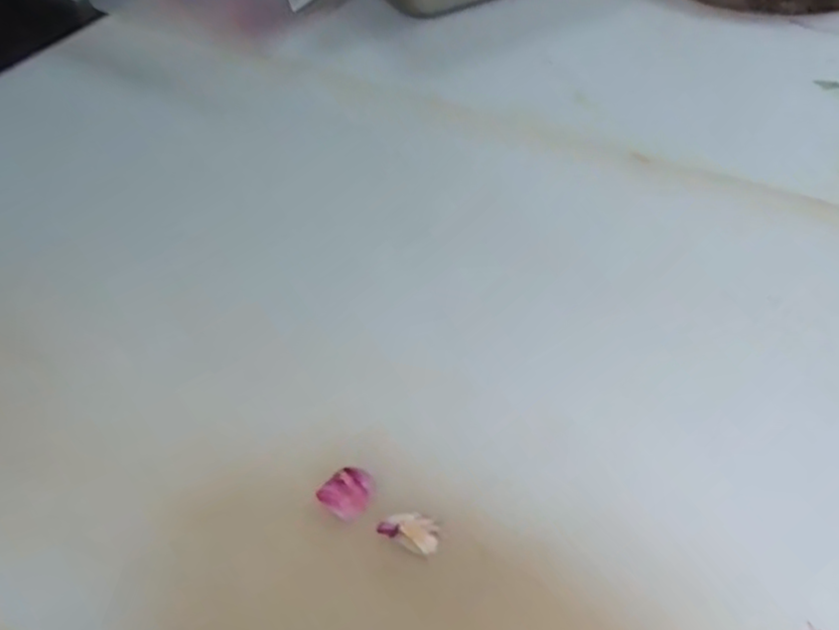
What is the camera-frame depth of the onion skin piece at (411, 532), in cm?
58.2
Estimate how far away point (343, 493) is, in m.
0.601
